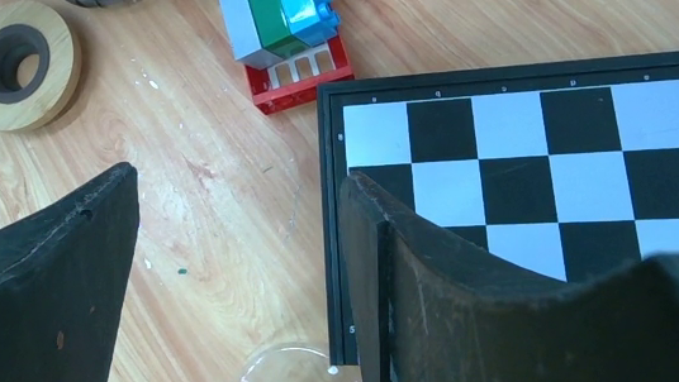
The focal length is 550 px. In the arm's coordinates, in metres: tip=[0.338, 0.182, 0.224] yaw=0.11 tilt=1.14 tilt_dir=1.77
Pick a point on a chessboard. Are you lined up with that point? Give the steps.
Chessboard: pixel (594, 163)
Where the gripper would land if lowered straight down: (317, 222)
Offset right in the image ~ 0.151 m
Offset up in the image ~ 0.025 m
Image right, in the arm's axes = (cos(yaw), sin(yaw)) = (cos(0.11), sin(0.11)) = (0.994, 0.110)
Image up, in the arm's axes = (-sin(yaw), cos(yaw)) = (-0.110, 0.994)
Move = offset right * image right + offset up * image up = 0.151 * (0.994, 0.110) + 0.025 * (-0.110, 0.994) = (0.147, 0.041) m
New position = tip + move = (0.338, 0.182) + (0.147, 0.041) = (0.485, 0.223) m
Length of the move = sqrt(0.147**2 + 0.041**2) = 0.153 m
Lined up (within 0.02 m)? 0.153 >= 0.02, so no
